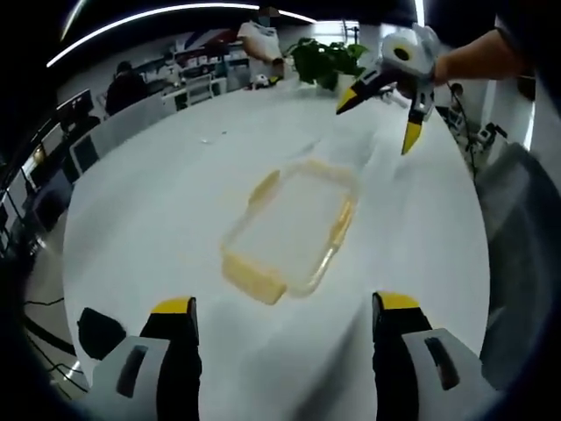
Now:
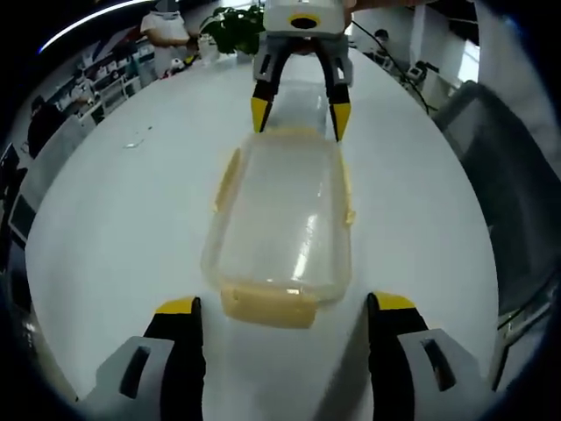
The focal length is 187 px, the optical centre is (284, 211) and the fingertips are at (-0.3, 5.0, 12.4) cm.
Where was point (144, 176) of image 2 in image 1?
[208, 168]
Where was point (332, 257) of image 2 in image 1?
[315, 263]
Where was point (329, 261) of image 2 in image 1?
[310, 265]
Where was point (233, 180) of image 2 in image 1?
[269, 192]
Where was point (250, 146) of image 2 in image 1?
[291, 171]
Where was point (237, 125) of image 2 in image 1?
[290, 149]
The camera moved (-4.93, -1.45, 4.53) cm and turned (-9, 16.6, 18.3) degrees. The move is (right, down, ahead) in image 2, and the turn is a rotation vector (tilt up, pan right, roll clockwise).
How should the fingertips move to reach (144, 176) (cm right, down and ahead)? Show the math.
Match in image 1: (208, 168)
Lens distortion: too large to triangulate
Depth ≈ 19.2 cm
Right of the camera ≈ -18.7 cm
Down from the camera ≈ -4.7 cm
Offset = (right, down, depth) − fingertips = (-18.7, -4.7, 19.2) − (-0.3, 5.0, 12.4) = (-18.4, -9.7, 6.8) cm
Between the fingers? no
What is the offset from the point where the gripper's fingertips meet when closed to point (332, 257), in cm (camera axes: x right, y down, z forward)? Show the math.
Match in image 1: (315, 263)
Lens distortion: small
Corrected for the turn = (315, 263) rotated by (9, -16.6, -18.3) degrees = (271, 229)
Parallax in x = 271 − 332 = -61 px
Pixels from centre = 271 − 284 = -13 px
Depth = (focal length × move right − pixels from centre × move ahead) ÷ parallax = (187 × (-4.93) − (-13) × 4.53) ÷ (-61) = (-921.91 − (-58.89)) ÷ (-61) = -863.02 ÷ (-61) = 14.1 cm
Right of the camera ≈ 3.8 cm
Down from the camera ≈ 3.6 cm
Offset = (right, down, depth) − fingertips = (3.8, 3.6, 14.1) − (-0.3, 5.0, 12.4) = (4.1, -1.4, 1.7) cm
Between the fingers? no
